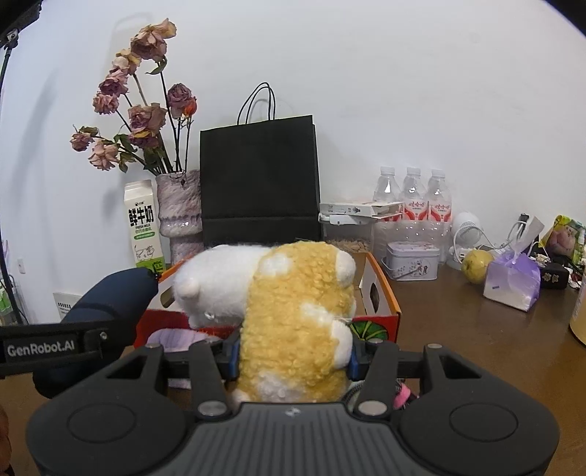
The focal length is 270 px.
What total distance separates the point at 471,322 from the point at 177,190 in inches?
24.13

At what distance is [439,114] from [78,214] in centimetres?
118.3

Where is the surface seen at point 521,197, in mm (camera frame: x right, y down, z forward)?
(613, -179, 524)

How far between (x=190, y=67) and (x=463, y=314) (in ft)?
2.783

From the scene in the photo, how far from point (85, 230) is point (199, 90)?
637 mm

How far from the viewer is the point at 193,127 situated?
0.614 metres

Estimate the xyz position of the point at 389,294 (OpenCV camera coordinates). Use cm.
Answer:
(10.7, 3.4, 29.1)

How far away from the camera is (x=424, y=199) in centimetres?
55.6

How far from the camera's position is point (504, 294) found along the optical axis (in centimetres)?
36.7

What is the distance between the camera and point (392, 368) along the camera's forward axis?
7.5 centimetres

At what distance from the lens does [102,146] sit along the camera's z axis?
1.421 ft

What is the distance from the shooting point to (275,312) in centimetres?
11.1

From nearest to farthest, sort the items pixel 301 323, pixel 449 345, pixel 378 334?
pixel 301 323 < pixel 378 334 < pixel 449 345

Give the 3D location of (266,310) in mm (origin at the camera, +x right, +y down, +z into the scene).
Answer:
(-12, 20, 114)

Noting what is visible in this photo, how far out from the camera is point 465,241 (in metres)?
0.534

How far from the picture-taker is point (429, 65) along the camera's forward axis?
474 millimetres

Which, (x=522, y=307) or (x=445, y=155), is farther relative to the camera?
(x=445, y=155)

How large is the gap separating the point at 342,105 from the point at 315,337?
0.608m

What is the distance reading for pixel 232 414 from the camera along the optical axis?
0.055 metres

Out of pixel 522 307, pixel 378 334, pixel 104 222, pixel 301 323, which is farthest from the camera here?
pixel 104 222

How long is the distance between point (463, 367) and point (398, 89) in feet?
2.154

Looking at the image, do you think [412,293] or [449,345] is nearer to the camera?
[449,345]

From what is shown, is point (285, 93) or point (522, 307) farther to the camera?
point (285, 93)
